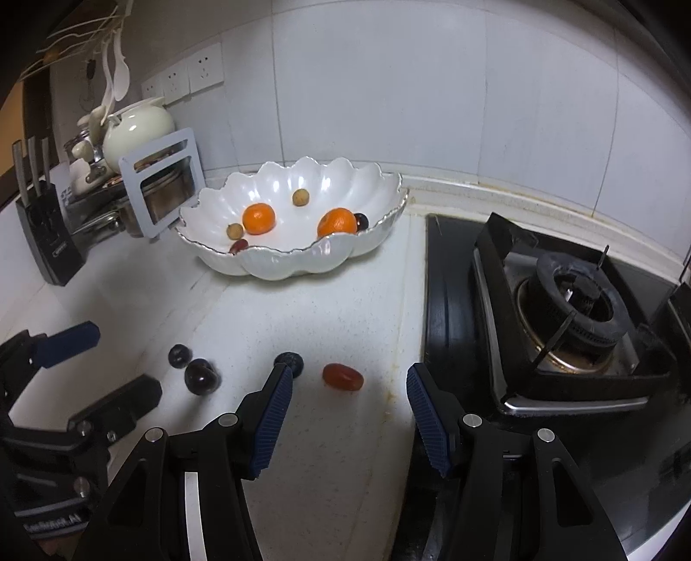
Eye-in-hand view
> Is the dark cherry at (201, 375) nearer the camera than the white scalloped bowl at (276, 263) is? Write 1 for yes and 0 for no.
1
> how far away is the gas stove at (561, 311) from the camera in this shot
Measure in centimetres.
16.1 cm
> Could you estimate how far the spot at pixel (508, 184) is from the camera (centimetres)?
36.1 cm
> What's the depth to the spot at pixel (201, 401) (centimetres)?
17.3 cm
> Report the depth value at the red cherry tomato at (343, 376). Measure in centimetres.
17.8 cm
